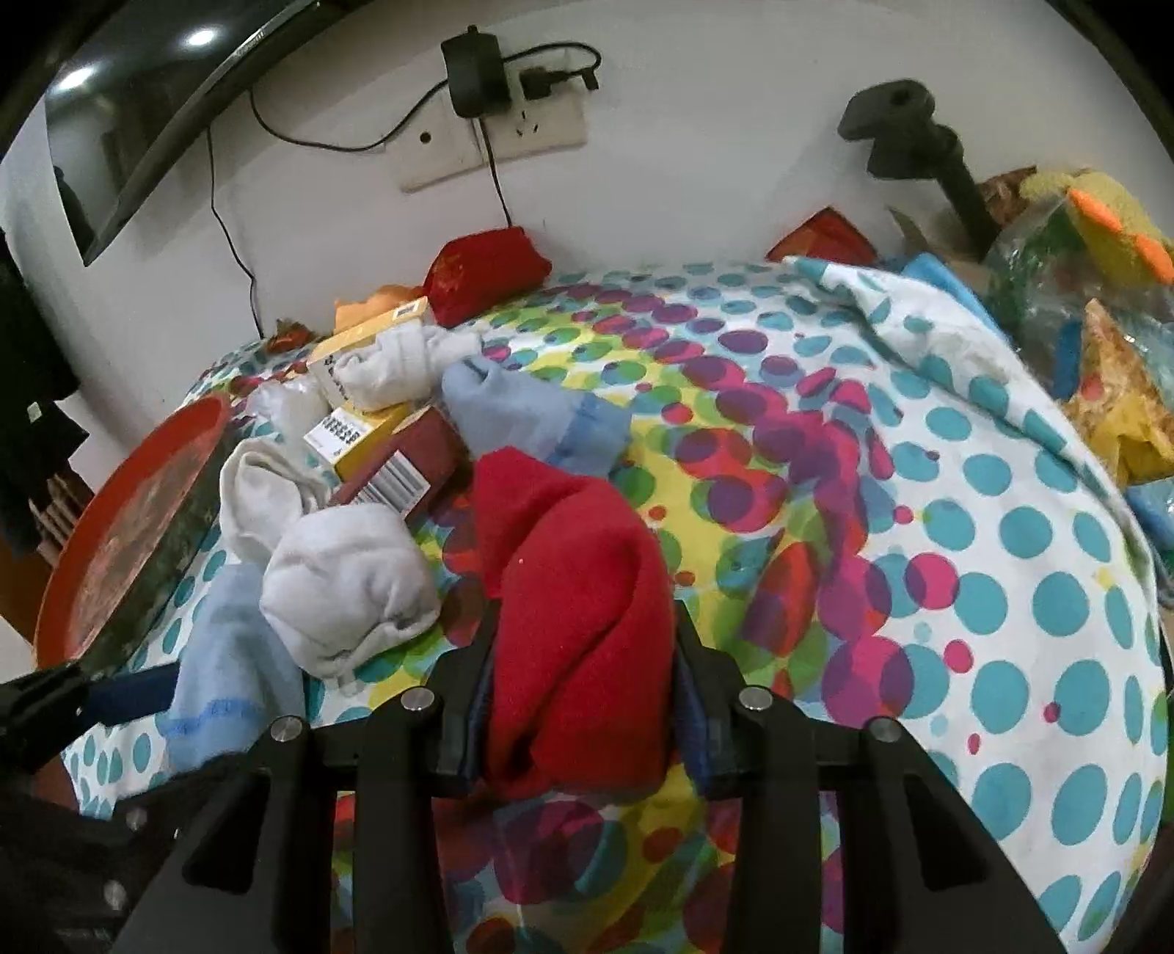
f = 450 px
Can the hand, opened 8 centimetres, get around the soft red cloth near (572, 564)?
Yes
In this picture, how far from the camera is the yellow box near (344, 439) in centimetres?
Its depth is about 19.9 centimetres.
